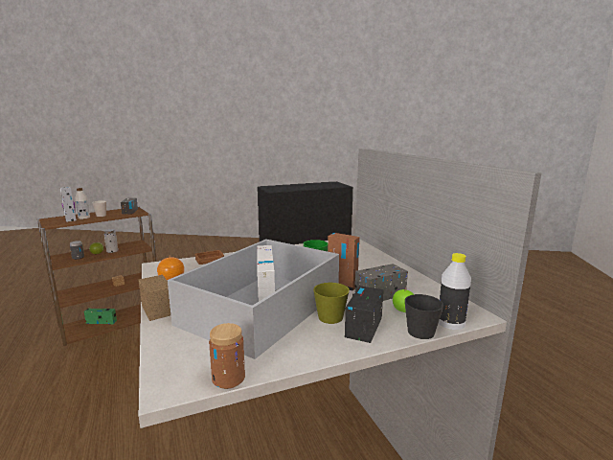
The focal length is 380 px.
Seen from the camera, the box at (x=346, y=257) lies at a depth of 1.12m.
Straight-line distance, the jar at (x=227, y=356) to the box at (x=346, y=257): 0.51m.
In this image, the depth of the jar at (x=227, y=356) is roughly 0.70m.
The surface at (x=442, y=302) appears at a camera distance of 0.93m.
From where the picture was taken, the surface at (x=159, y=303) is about 0.96m away.
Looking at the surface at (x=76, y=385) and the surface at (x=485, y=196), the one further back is the surface at (x=76, y=385).
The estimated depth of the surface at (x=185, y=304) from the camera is 0.89m.
